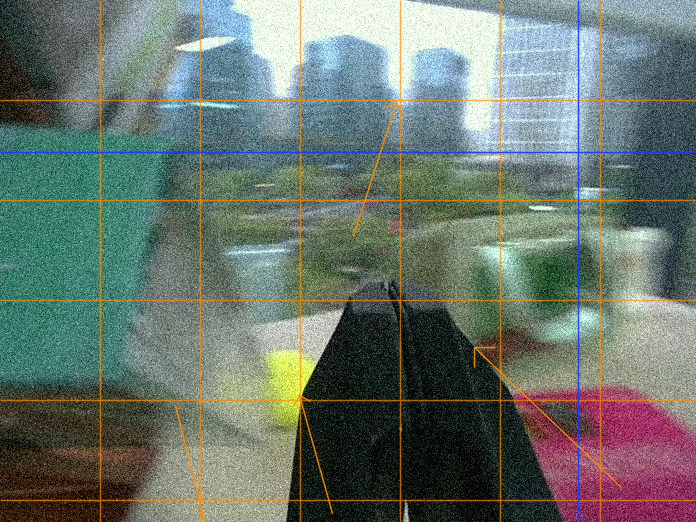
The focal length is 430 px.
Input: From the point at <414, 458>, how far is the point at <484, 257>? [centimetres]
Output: Approximately 30.6cm.
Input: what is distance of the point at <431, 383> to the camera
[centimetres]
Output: Approximately 6.3cm.
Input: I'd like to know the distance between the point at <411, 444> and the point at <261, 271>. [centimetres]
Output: Approximately 72.0cm.
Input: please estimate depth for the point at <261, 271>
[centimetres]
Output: Approximately 76.2cm.
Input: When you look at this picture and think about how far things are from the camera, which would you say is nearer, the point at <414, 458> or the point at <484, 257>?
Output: The point at <414, 458>.
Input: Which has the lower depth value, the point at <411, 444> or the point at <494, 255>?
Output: The point at <411, 444>.
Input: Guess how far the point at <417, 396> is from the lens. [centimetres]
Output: Approximately 6.3cm.
